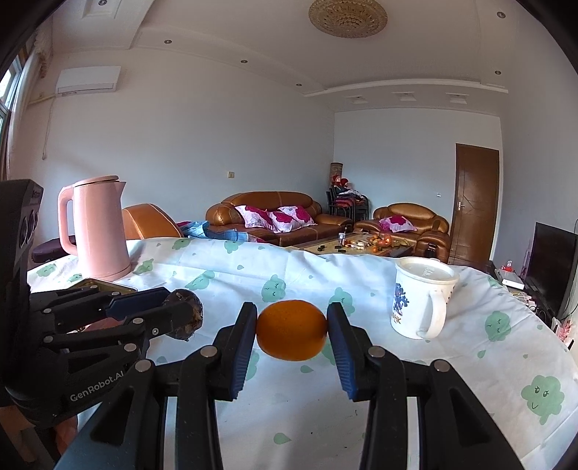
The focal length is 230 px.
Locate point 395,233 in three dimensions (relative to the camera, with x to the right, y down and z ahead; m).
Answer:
(1.505, -0.032, 2.935)

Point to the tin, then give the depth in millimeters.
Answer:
(100,284), 281 millimeters

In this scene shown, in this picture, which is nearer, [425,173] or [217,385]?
[217,385]

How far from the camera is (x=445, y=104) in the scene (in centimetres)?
276.0

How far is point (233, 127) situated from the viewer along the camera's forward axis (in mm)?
2866

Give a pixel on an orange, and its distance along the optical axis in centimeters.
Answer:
(291, 330), 10.5 centimeters

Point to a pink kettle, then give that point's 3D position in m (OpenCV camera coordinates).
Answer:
(99,232), at (-0.405, -0.013, 0.354)

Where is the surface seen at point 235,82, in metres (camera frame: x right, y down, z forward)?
(-0.780, -2.271, 2.711)

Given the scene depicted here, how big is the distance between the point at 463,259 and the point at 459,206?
3.124 feet

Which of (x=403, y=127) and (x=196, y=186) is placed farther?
(x=403, y=127)

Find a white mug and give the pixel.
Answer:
(419,298)

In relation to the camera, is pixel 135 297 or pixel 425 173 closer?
pixel 135 297

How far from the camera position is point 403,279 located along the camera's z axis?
264mm

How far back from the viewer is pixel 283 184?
372.6 cm

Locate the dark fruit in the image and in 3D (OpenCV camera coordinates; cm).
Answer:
(190,317), at (-7.1, 5.8, 14.4)

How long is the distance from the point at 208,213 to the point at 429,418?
9.600 ft

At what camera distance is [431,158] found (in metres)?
3.327

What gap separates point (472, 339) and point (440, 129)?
4.379m

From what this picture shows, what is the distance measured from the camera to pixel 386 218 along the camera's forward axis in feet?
10.971

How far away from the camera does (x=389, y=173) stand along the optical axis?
3.895 meters

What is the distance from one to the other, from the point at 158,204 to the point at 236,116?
1651 millimetres

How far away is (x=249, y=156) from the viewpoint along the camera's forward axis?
3.153 meters
